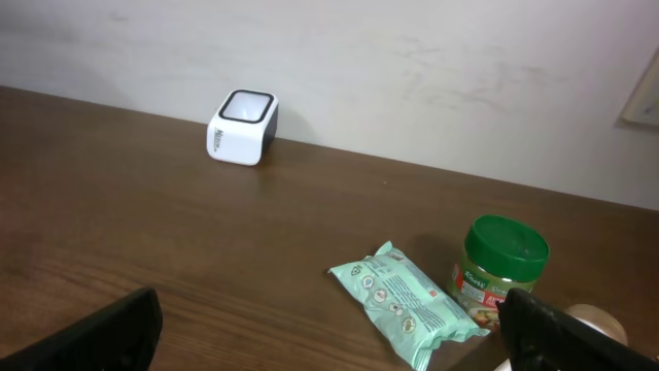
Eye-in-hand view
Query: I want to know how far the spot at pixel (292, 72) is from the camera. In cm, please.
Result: 59.0 centimetres.
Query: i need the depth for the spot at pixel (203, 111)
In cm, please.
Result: 66.2 centimetres.
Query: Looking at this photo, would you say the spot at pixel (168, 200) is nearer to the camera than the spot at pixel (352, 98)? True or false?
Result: True.
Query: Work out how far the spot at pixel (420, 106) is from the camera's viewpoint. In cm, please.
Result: 57.2 centimetres.
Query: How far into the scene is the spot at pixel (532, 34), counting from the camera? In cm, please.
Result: 49.0 centimetres.
